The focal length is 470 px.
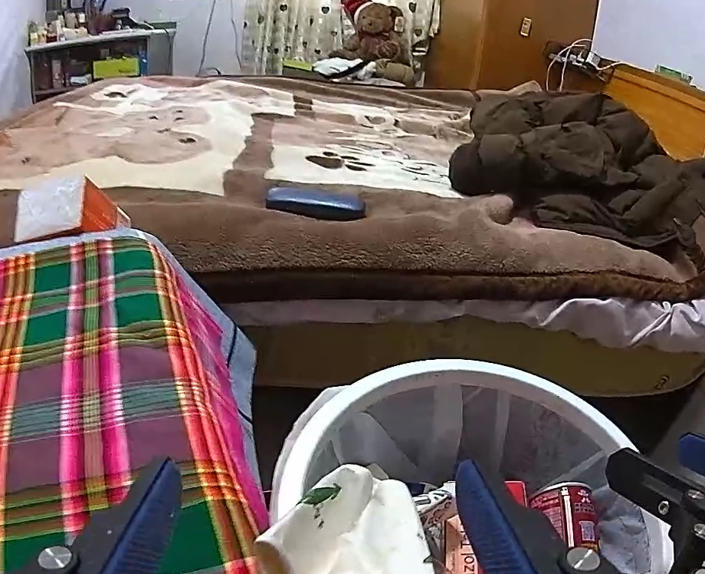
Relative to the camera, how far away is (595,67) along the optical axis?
151.9cm

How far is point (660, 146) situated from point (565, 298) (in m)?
0.559

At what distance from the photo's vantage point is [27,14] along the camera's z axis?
1.686 m

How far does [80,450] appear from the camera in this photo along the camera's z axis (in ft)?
0.706

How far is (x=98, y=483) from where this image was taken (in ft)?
0.656

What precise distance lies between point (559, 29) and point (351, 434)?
6.876ft

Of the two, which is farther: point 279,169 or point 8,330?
point 279,169

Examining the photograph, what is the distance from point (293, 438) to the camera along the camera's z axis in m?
0.253

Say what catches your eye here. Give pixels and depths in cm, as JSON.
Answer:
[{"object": "white bin", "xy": [477, 374], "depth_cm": 31.9}, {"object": "white carton", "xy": [353, 550], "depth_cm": 17.9}]

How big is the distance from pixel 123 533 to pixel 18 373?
10.02 inches

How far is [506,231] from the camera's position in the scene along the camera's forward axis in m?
0.642

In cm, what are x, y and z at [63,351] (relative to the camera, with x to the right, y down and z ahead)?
(-19.8, 4.0, 27.9)

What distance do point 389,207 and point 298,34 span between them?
6.728 ft

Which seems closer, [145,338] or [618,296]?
[145,338]

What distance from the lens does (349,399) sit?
27.9 cm

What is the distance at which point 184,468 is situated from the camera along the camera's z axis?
219 millimetres

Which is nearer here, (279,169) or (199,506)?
(199,506)

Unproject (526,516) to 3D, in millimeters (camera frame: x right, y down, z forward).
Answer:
(37, 46, 85)
